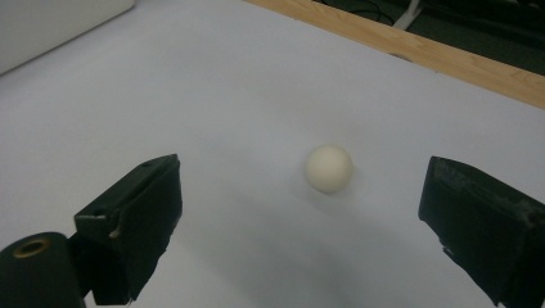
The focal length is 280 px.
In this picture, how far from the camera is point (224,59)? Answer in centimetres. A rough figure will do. 35 cm.
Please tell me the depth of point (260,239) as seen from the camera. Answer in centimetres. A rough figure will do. 23 cm.
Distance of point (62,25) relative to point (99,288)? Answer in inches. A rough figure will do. 16 in.
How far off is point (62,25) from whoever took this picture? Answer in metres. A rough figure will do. 0.35 m.
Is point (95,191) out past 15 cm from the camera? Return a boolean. True
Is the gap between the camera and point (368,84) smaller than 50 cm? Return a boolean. True
